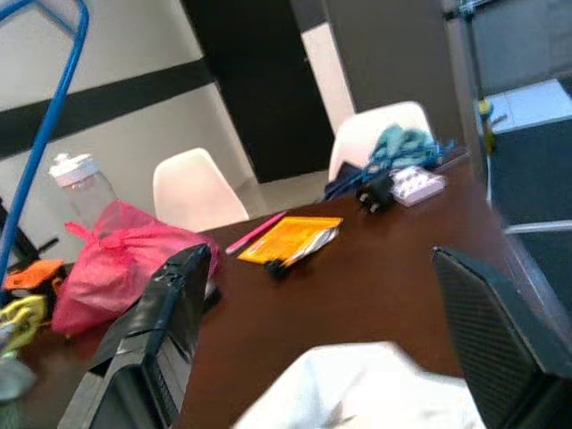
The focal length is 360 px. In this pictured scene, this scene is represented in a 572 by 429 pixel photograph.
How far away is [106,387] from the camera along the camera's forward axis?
62 millimetres

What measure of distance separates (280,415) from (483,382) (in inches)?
5.94

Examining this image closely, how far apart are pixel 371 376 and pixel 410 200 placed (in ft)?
1.04

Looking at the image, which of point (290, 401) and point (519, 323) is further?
point (290, 401)

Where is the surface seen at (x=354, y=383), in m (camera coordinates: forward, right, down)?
(0.223, 0.042, 0.108)

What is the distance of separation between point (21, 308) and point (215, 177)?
0.94m

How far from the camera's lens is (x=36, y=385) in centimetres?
44.9

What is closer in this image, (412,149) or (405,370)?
(405,370)

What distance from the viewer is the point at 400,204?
0.52 m

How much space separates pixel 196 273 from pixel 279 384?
162mm

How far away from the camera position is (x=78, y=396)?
2.46 inches

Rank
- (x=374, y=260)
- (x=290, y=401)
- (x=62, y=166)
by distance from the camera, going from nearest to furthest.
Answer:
1. (x=290, y=401)
2. (x=374, y=260)
3. (x=62, y=166)

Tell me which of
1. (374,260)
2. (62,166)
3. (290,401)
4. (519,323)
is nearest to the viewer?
(519,323)

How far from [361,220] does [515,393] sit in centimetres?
45.3

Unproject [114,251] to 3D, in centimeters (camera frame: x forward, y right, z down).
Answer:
(49.6, -23.4, 6.0)

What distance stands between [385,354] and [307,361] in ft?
0.18

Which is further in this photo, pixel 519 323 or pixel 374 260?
pixel 374 260

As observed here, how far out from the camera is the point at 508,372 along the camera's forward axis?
70mm

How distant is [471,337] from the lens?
0.09 meters

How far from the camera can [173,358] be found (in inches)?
2.99

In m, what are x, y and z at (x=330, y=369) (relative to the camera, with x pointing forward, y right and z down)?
(0.234, 0.029, 0.104)

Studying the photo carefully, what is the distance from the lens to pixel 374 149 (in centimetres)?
87.3

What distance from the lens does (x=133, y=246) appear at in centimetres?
49.8
